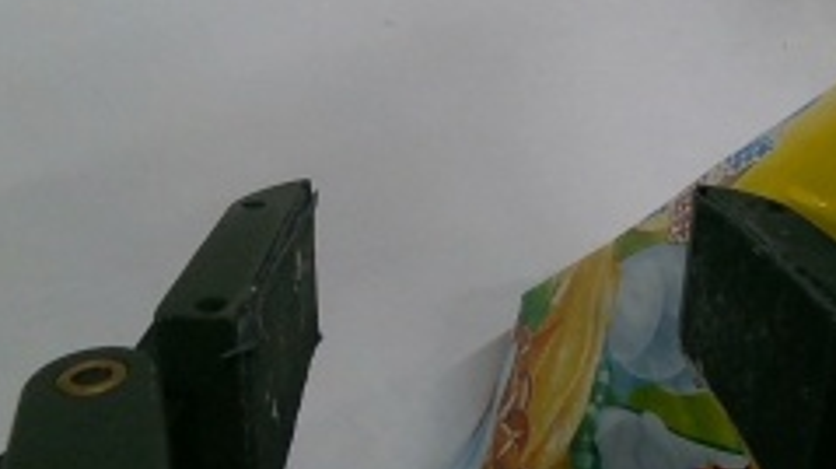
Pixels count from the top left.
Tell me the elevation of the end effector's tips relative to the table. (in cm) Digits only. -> 8.2
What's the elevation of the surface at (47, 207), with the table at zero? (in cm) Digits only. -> 0.0
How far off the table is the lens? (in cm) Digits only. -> 17.1
